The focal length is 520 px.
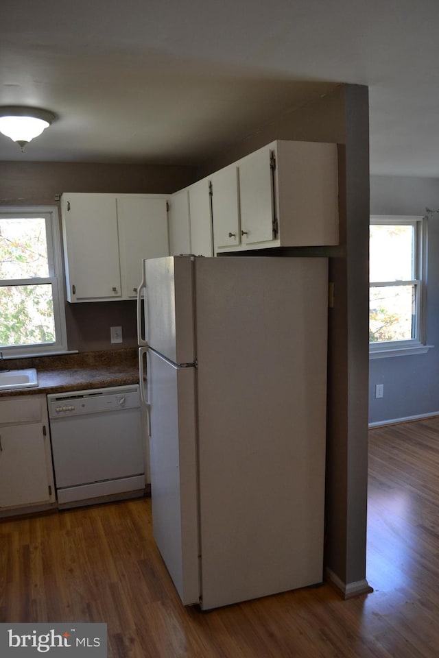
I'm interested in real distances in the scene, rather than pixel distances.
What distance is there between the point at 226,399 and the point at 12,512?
1888mm

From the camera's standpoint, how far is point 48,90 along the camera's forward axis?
7.53 ft

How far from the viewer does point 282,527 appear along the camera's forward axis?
250 centimetres

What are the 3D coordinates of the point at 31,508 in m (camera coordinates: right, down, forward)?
(-1.22, 1.17, 3.37)

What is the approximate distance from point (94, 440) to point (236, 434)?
137cm

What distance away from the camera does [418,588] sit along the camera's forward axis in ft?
8.34

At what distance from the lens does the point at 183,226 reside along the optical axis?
11.6 ft

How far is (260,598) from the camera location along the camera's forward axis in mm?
2494

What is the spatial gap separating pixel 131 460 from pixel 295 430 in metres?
1.44

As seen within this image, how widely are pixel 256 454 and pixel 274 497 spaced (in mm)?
237

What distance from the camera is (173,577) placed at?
2564 mm

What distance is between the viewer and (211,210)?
10.1 feet

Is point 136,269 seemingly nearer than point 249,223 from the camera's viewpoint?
No

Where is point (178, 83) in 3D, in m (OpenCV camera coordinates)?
(-0.18, -1.07, 2.28)

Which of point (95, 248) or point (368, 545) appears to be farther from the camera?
point (95, 248)

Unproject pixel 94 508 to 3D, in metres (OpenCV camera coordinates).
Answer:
(-0.83, 1.20, 3.46)

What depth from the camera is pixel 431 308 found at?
518cm

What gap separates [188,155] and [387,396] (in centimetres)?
292

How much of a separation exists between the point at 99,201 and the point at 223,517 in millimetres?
2297

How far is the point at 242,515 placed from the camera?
7.97 ft

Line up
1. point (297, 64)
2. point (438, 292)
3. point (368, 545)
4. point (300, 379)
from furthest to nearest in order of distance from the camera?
point (438, 292) > point (368, 545) > point (300, 379) > point (297, 64)

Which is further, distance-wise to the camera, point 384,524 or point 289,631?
point 384,524

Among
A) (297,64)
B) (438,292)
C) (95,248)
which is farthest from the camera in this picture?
(438,292)
